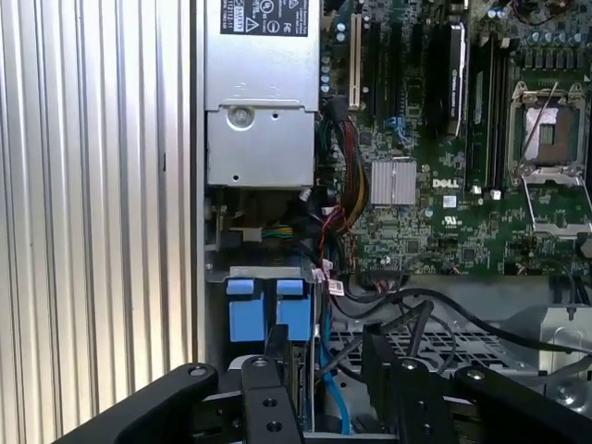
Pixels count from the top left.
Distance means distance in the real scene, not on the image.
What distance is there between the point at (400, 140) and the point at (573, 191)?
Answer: approximately 187 millimetres
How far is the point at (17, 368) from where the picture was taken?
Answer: approximately 369 millimetres
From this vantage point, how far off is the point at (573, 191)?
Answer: approximately 367 millimetres
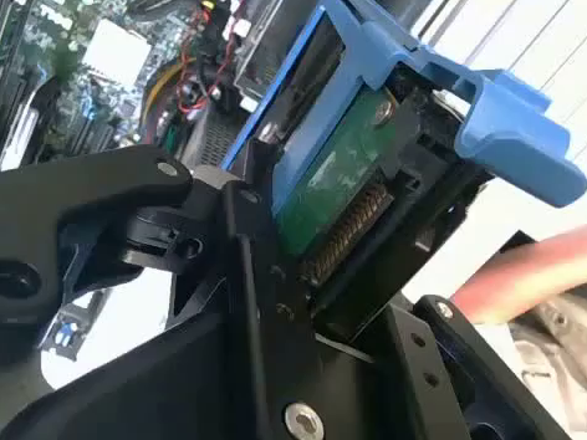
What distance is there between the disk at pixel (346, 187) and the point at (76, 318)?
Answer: approximately 411 millimetres
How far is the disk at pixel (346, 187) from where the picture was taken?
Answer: approximately 106 millimetres
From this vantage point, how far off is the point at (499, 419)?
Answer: approximately 102 millimetres
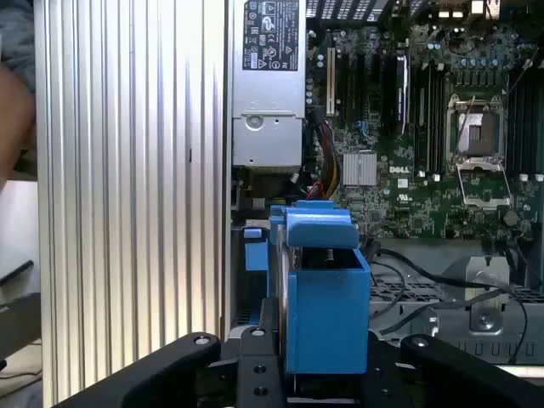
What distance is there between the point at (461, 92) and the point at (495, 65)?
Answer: approximately 55 millimetres
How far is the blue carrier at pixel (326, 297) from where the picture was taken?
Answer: approximately 92 millimetres
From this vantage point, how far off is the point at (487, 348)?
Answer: approximately 374 millimetres
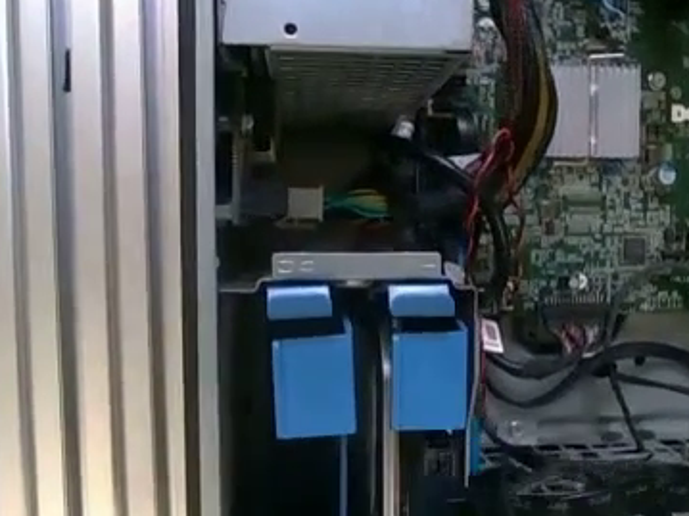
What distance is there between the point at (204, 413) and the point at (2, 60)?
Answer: approximately 219 millimetres
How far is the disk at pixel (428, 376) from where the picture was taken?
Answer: approximately 198 millimetres
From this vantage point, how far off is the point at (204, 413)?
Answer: approximately 184 millimetres
